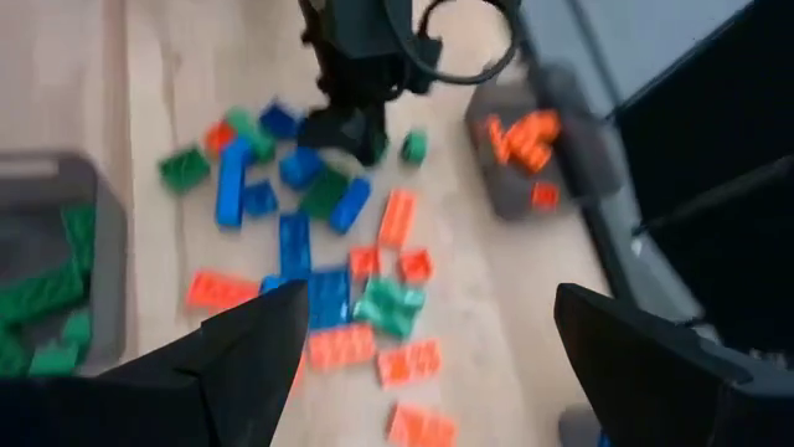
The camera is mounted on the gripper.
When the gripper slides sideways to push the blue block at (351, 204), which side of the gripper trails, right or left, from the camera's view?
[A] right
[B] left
[A] right
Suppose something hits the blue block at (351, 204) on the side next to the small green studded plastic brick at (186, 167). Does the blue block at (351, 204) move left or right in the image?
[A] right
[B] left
[A] right
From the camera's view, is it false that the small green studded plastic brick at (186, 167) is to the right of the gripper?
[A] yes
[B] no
[A] yes
